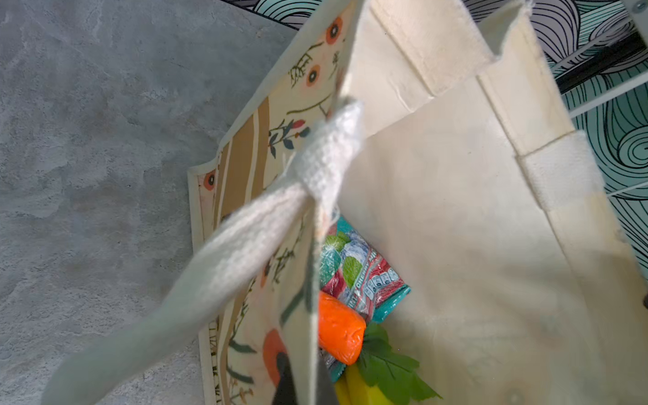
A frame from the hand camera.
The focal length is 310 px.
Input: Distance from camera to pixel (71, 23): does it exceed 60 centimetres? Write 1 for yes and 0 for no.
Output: 0
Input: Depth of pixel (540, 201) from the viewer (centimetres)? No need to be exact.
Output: 21 centimetres
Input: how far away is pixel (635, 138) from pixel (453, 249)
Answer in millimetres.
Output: 718 millimetres
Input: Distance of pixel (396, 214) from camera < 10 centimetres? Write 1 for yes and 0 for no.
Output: 0
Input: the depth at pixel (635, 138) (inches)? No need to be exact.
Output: 27 inches
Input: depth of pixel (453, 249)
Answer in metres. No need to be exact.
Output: 0.26 metres
